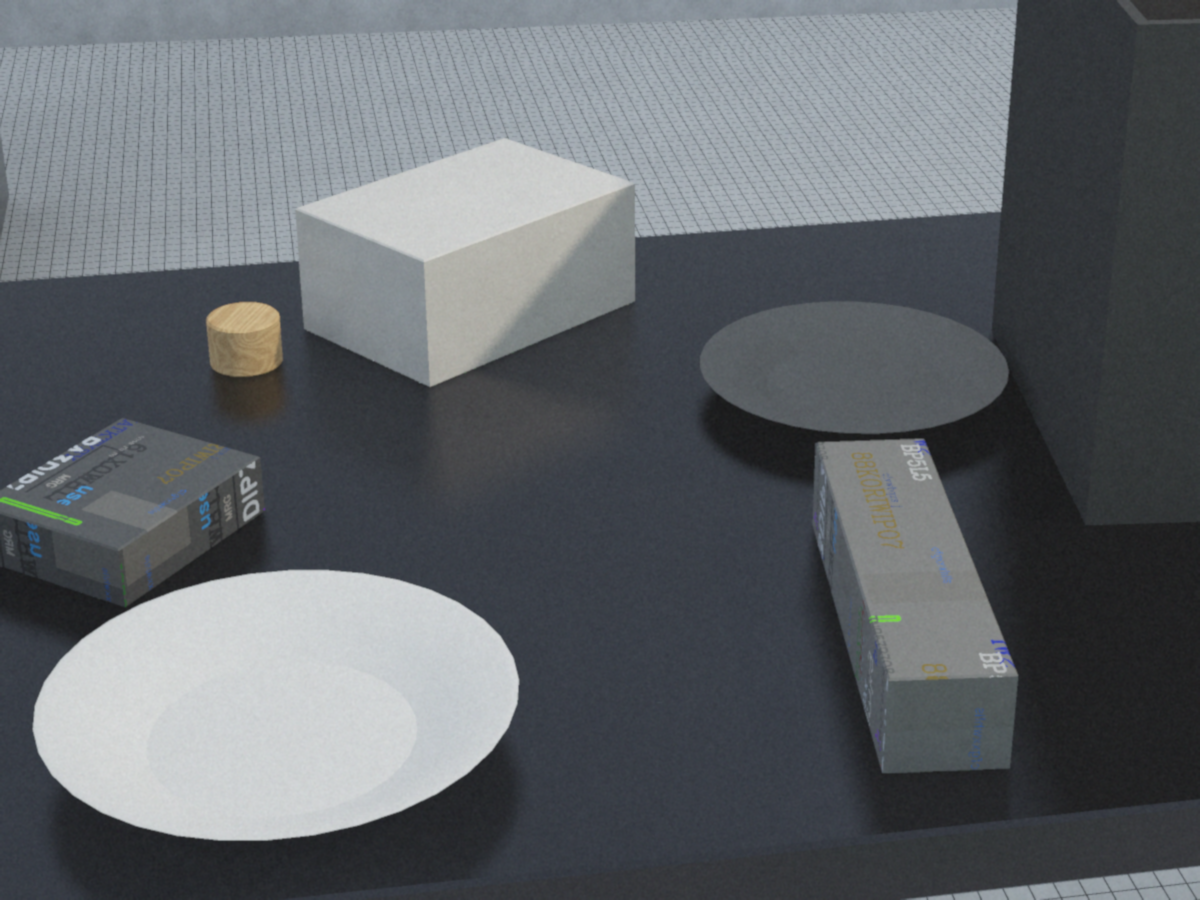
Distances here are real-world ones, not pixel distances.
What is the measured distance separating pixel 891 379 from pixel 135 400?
36.3 centimetres

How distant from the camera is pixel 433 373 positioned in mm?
1090

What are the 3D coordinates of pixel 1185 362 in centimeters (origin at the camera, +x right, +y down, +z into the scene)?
(24.2, -3.6, 93.3)

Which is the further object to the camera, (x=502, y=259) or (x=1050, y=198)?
(x=502, y=259)

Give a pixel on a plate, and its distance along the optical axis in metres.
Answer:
(275,705), 0.844 metres

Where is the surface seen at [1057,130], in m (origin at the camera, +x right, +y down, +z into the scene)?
(0.201, -0.141, 0.995)

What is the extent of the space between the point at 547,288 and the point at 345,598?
28.9 cm

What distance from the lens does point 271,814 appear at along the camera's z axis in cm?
78.4

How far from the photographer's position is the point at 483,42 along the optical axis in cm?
395.8

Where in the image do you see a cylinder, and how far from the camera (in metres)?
[244,339], 1.094 metres

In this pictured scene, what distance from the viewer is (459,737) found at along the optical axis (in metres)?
0.81

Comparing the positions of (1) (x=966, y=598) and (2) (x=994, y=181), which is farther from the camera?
(2) (x=994, y=181)

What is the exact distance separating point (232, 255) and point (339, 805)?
2.39m

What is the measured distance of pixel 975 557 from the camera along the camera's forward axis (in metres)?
0.94

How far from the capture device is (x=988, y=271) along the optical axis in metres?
1.21

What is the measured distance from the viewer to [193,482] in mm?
950

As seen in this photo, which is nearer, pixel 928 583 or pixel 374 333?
pixel 928 583

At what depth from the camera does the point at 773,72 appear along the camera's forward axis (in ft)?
12.45

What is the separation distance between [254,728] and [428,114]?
9.409 feet
